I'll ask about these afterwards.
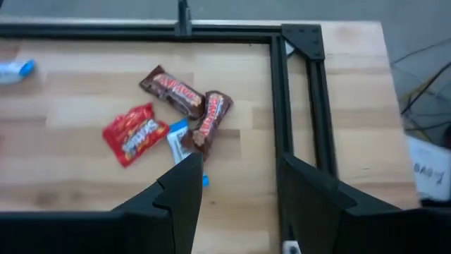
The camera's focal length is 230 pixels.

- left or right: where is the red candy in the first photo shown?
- left
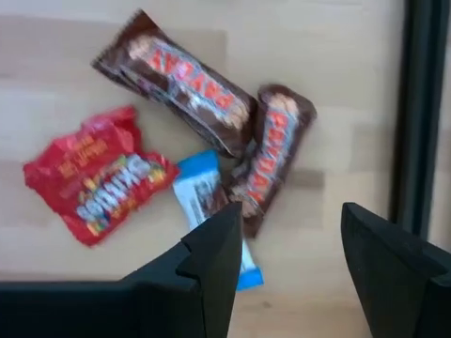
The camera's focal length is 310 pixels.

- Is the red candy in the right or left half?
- left
